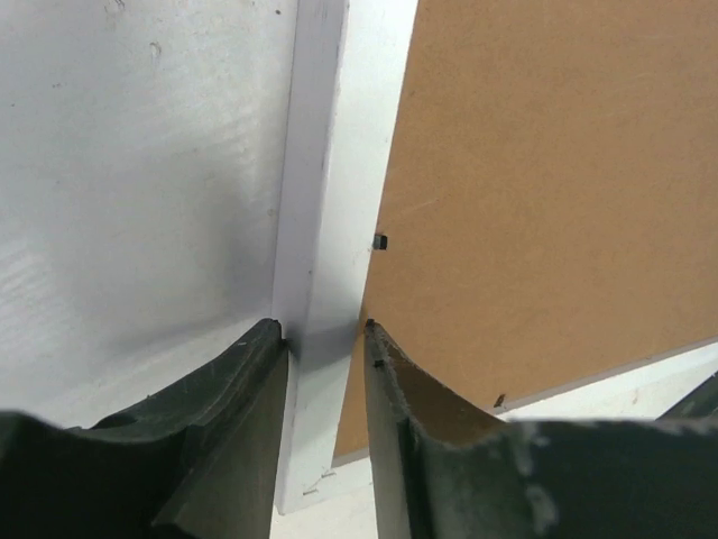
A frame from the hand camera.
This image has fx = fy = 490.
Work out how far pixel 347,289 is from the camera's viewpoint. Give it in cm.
13.8

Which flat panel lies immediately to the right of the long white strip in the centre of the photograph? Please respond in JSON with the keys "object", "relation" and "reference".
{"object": "brown panel", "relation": "next to", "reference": "white strip"}

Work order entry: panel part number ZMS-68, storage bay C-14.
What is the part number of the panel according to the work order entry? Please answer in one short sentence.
The part number of the panel is ZMS-68.

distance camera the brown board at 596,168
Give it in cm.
17.8

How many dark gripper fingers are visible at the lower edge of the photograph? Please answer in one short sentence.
There are two dark gripper fingers visible.

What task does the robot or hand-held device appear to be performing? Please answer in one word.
Grasping

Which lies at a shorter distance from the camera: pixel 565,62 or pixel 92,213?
pixel 92,213

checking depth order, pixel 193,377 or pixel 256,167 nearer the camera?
pixel 193,377

